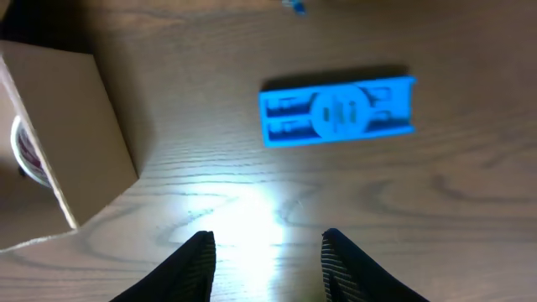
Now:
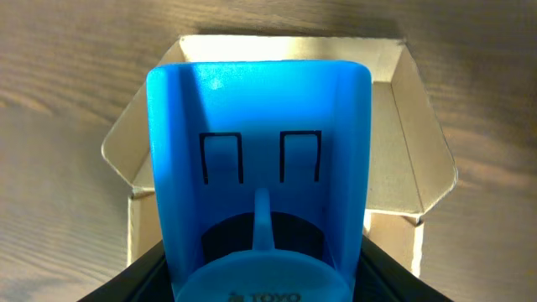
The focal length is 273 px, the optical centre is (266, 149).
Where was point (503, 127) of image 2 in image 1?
out of view
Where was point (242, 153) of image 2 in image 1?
moved
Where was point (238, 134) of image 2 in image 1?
moved
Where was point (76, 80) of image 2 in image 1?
out of view
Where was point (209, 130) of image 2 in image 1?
moved
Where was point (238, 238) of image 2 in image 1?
moved
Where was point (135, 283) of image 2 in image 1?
on the gripper
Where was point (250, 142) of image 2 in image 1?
moved
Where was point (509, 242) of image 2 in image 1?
[227, 65]
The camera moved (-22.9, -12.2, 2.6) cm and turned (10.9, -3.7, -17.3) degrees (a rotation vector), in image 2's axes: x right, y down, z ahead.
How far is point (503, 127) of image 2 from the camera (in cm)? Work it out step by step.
In image 1: out of view, so can't triangulate
Depth by eye ≈ 24.9 cm
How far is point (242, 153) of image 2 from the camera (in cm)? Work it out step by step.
In image 1: it moved, so can't triangulate
Depth by eye ≈ 7.5 cm
